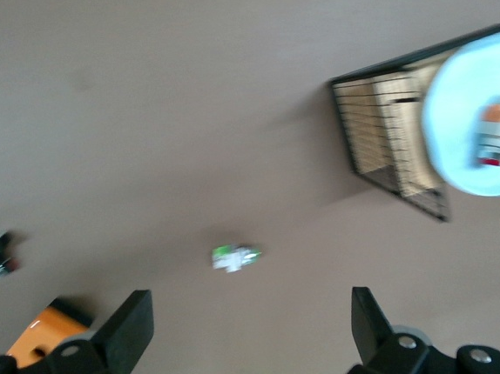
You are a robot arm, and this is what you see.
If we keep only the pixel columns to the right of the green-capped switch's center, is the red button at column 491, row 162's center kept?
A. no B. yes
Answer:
B. yes
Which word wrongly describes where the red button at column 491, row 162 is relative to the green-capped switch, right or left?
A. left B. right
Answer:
A. left
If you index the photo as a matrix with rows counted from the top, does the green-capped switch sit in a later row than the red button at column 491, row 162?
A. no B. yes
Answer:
B. yes
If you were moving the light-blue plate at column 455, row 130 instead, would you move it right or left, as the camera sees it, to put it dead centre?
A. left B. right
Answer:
A. left
